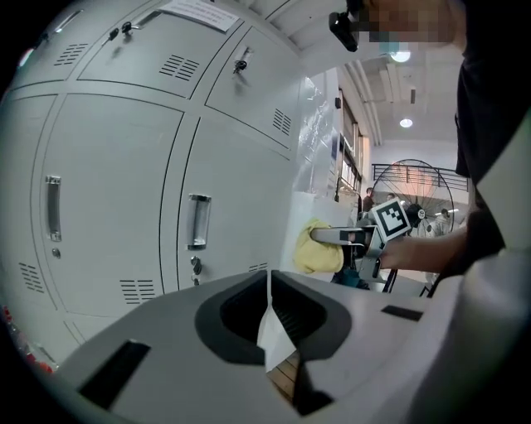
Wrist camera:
Exceeds 20 millimeters in width: the metal pull handle?
=> Yes.
Depth reading at the metal pull handle? Reply in plain English.
=> Approximately 223 millimeters.
